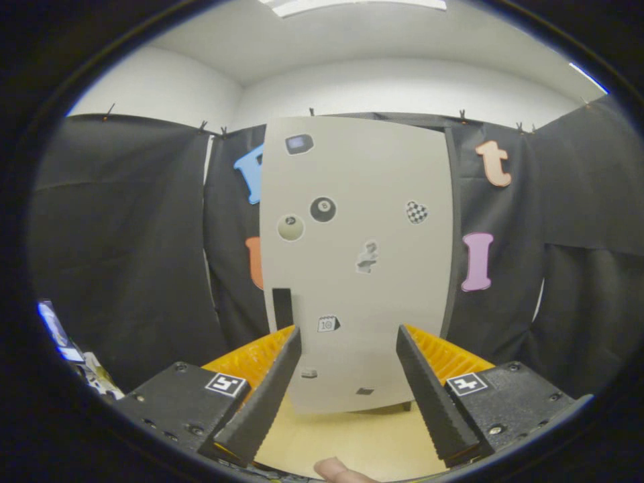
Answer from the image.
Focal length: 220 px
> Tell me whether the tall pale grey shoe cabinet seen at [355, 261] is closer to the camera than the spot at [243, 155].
Yep.
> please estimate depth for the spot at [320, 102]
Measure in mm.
1106 mm.
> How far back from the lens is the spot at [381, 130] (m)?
0.357 m.
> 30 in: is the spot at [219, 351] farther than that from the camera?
Yep.
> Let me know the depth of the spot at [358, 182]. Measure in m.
0.362 m.
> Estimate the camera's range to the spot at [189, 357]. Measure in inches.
34.3 in.
